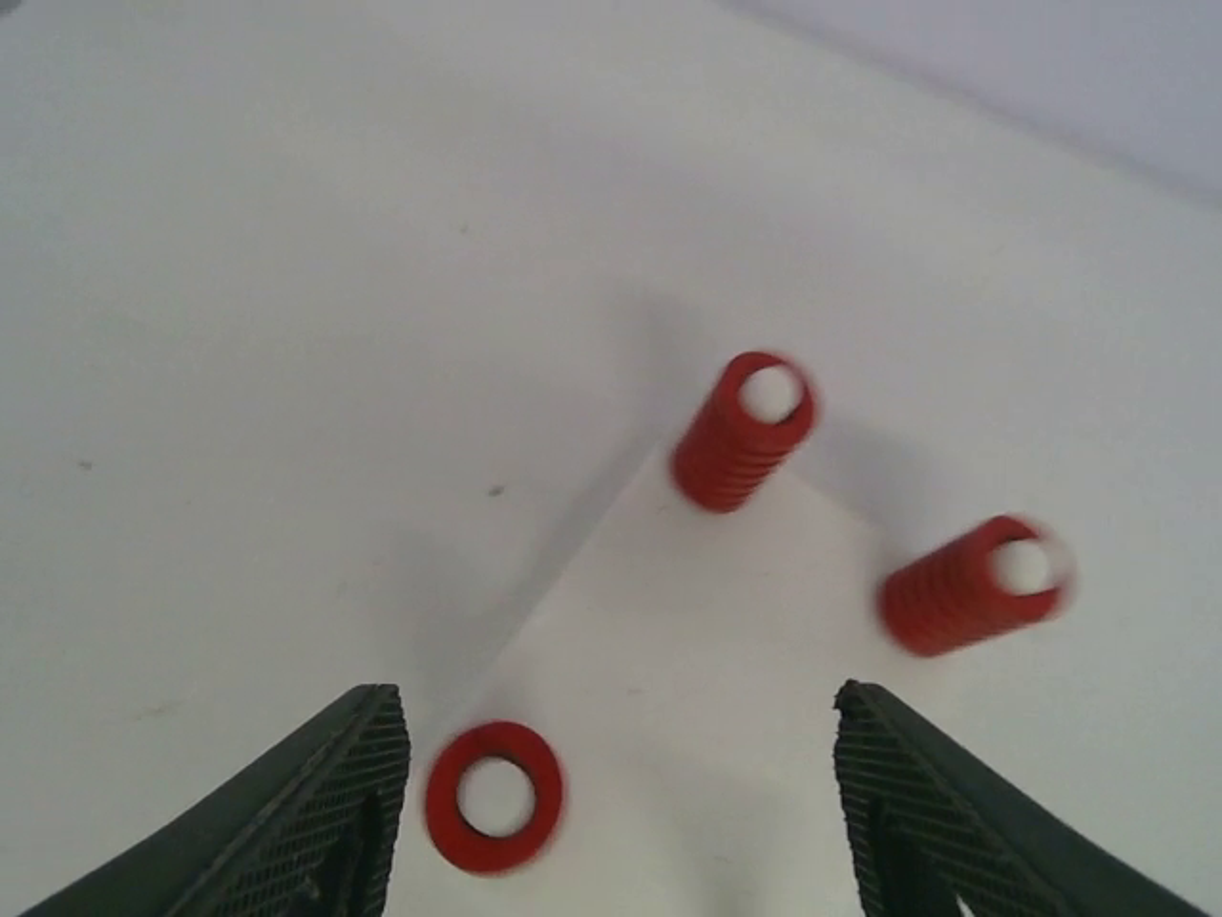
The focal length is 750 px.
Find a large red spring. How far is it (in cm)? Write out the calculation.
Pixel: (760, 409)
Edge pixels: (707, 399), (777, 465)
Span in the image = √((777 − 707)² + (465 − 399)²) = 96 px
Actual span ≈ 2.7 cm
Depth = focal length × actual span / span in the image = 750 × 2.7 / 96 = 21.1 cm
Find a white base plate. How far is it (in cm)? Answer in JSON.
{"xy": [690, 650], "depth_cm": 22.9}
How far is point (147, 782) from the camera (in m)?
0.197
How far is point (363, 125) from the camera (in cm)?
30.2
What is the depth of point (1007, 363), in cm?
31.1
